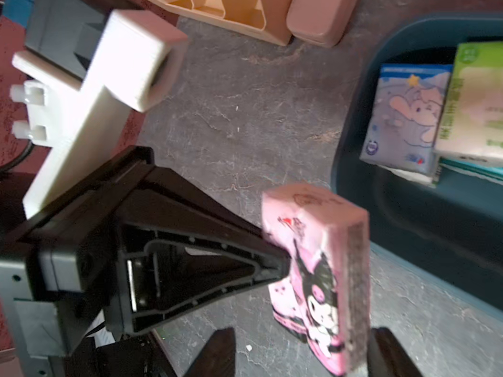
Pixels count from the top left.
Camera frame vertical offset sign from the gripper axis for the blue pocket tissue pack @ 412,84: Up
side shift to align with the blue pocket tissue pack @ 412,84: 8.3 cm right
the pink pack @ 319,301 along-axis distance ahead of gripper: 3.6 cm
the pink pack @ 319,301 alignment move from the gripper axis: 0.9 cm right and 2.2 cm down
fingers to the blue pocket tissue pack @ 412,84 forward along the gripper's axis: 17.3 cm
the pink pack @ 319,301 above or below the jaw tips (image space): Above
